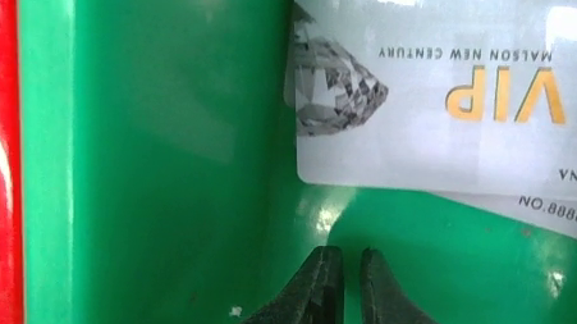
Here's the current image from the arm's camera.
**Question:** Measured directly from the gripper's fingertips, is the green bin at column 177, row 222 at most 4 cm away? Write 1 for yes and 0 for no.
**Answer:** 0

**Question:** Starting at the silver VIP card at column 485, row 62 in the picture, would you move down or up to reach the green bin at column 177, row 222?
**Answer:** down

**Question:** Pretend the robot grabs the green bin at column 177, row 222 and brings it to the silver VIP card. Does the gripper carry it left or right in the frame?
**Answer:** right

